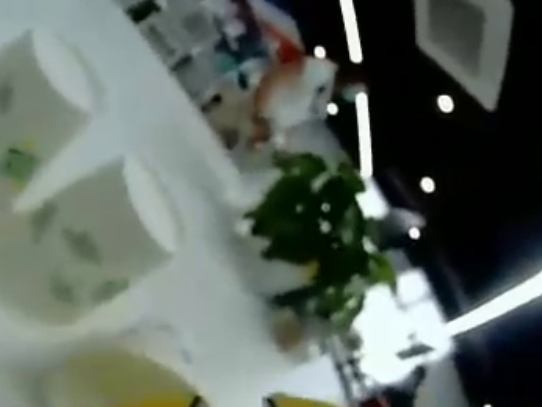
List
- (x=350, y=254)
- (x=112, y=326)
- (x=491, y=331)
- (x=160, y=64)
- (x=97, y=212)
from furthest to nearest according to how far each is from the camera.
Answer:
(x=491, y=331) > (x=160, y=64) > (x=350, y=254) > (x=112, y=326) > (x=97, y=212)

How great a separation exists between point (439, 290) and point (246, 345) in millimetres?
5566

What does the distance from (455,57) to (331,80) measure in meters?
1.369

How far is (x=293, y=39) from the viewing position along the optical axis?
5.426m

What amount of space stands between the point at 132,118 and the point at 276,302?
49.4 cm

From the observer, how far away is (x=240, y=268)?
0.629 meters

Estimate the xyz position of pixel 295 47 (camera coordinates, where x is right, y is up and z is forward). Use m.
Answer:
(0.504, 2.810, 5.546)

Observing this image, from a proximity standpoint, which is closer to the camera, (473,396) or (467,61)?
(467,61)

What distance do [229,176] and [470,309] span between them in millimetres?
4658

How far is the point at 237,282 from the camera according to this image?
0.561 meters

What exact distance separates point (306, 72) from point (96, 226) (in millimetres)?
1387

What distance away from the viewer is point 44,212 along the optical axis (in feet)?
0.399

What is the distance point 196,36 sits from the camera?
2.595 meters

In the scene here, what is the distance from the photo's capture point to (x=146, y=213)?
13.4cm

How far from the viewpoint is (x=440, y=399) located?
419.2cm

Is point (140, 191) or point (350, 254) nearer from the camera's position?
point (140, 191)

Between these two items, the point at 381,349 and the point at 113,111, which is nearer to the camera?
the point at 113,111

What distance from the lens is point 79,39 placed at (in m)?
0.355

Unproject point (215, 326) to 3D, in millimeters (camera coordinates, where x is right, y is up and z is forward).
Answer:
(-64, -144, 370)

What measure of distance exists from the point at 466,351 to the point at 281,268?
17.968ft

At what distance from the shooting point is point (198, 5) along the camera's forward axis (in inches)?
120.62

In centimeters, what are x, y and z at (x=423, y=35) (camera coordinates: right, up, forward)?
(123.9, 136.9, 222.3)

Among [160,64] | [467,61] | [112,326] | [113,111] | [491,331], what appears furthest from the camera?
[491,331]
